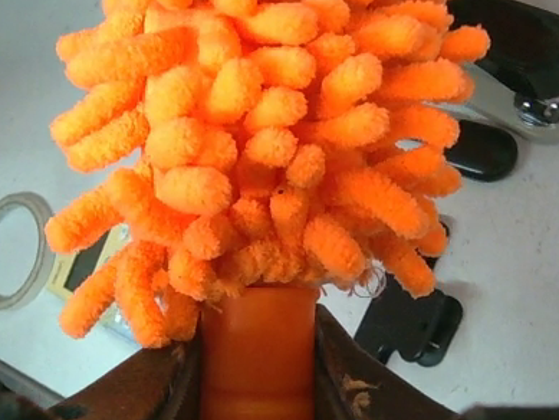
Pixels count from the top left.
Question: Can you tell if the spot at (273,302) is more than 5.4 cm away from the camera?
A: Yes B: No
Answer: A

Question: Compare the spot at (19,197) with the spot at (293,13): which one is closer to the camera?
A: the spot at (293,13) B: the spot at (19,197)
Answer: A

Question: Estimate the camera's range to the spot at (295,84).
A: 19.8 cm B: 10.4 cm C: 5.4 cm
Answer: B

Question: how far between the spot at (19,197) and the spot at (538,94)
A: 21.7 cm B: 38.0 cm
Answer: B

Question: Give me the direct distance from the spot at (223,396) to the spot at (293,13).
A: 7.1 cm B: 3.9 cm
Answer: A

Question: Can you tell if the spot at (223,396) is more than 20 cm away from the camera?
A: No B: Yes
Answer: A

